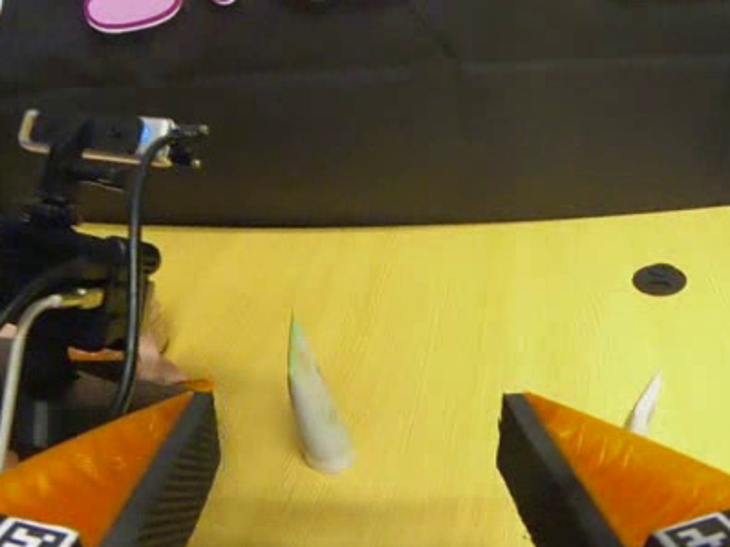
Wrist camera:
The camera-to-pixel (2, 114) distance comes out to 65 cm.
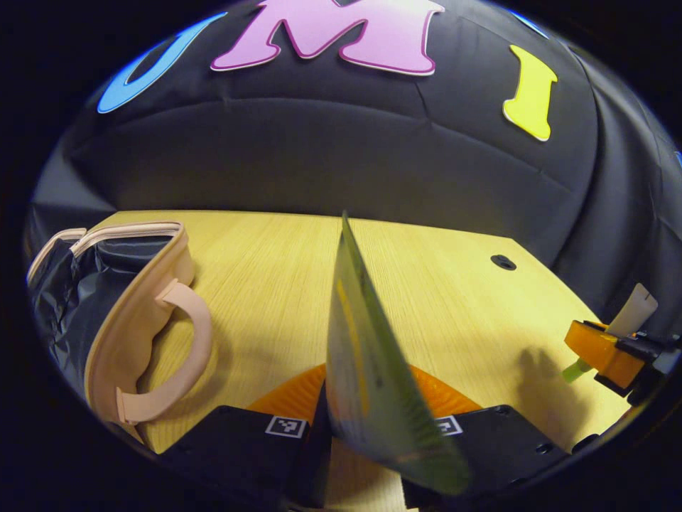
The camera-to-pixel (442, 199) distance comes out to 40 cm.
